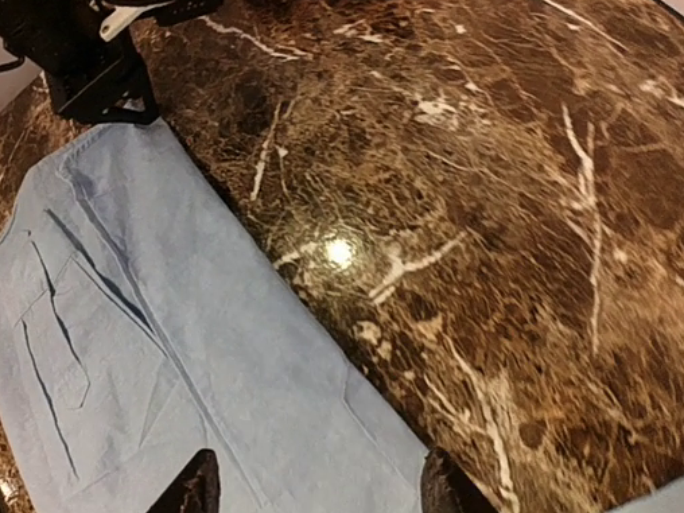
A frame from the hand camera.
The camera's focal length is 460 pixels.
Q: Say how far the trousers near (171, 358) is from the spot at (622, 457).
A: 27.8 centimetres.
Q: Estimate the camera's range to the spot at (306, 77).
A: 34.4 centimetres.
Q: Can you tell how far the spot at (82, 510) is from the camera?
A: 25.2 centimetres.
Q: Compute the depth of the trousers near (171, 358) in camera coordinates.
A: 27.8 centimetres.
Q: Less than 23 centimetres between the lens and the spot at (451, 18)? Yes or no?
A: No.
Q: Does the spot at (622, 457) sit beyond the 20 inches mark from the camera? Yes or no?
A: No.
